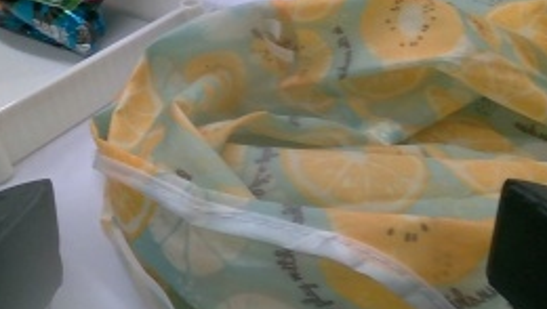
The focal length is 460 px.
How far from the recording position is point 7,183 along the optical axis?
0.23 meters

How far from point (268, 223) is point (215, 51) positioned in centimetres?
10.6

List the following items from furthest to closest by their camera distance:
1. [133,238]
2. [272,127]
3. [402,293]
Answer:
[272,127]
[133,238]
[402,293]

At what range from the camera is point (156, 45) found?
19.5 centimetres

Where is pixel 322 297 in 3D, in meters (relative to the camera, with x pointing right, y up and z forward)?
(0.014, -0.040, 0.129)

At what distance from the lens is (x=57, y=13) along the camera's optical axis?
31.4cm

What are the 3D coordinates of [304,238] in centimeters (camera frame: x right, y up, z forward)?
(0.8, -2.3, 12.6)

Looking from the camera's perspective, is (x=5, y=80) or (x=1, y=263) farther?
(x=5, y=80)

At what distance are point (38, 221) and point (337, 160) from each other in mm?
114

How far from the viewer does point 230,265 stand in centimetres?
13.2

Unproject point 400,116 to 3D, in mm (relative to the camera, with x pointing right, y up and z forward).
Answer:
(64, 19, 239)

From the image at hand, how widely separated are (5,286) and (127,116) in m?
0.12

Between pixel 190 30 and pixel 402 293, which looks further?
pixel 190 30

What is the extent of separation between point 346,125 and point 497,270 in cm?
14.6

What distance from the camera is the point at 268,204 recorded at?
0.13m

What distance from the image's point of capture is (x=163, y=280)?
15.1 cm

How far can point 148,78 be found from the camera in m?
0.19

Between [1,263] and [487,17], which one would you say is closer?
[1,263]

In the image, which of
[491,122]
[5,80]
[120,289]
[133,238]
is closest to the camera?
[133,238]

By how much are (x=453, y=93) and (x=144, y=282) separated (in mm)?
171

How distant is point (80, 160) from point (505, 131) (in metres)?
0.23

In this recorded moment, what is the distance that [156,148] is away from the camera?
16.1 centimetres

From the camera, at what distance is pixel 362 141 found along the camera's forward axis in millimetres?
228
